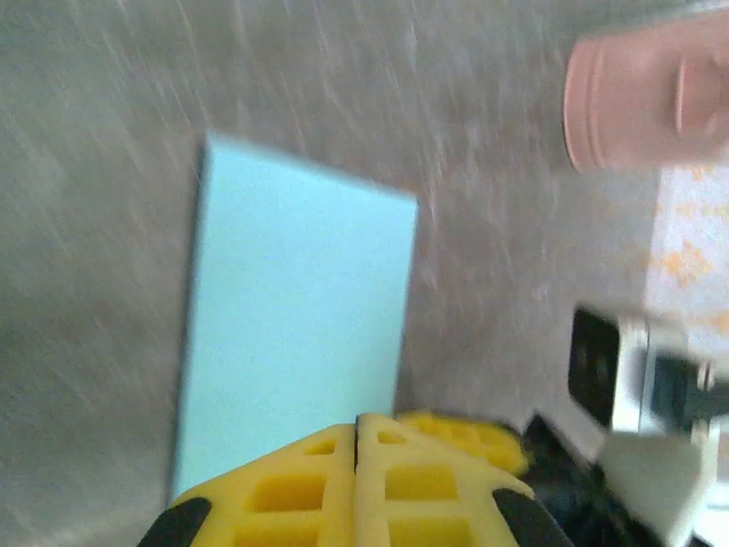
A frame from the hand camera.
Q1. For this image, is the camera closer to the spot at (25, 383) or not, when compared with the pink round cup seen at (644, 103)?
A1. Yes

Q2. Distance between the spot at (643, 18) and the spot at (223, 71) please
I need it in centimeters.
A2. Roughly 47.0 centimeters in a straight line.

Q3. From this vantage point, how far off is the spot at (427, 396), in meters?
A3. I'd say 0.213 meters.

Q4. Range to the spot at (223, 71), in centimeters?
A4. 11.8 centimeters.

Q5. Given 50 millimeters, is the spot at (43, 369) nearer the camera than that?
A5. No

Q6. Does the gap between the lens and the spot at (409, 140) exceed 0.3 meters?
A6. No

